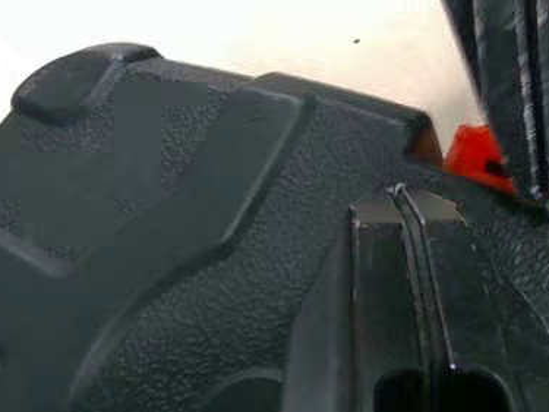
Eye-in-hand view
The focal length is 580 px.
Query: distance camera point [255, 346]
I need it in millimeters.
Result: 99 mm.
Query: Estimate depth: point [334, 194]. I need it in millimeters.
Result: I'd estimate 106 mm.
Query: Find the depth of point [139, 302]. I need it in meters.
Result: Point [139, 302] sits about 0.107 m away.
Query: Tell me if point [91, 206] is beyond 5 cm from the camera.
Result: Yep.
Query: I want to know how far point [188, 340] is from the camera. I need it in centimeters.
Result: The camera is 10.2 cm from point [188, 340].
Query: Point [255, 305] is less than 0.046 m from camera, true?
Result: Nope.
